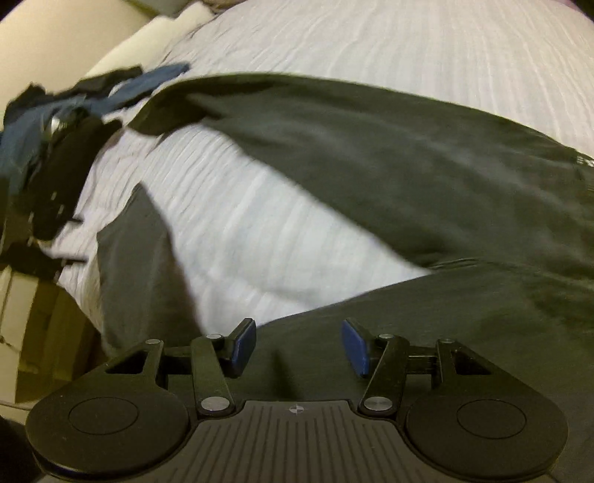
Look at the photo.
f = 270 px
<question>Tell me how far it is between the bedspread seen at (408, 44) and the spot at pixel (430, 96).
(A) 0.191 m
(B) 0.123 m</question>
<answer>A</answer>
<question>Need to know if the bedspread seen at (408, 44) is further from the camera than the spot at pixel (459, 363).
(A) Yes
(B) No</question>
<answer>A</answer>
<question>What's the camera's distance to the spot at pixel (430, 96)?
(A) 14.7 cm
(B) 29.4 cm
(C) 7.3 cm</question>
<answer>B</answer>
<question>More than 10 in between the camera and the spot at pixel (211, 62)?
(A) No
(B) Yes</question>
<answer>B</answer>
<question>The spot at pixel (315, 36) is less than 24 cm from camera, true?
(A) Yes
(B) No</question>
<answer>B</answer>
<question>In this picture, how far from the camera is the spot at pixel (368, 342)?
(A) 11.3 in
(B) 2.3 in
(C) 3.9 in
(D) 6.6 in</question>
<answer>C</answer>
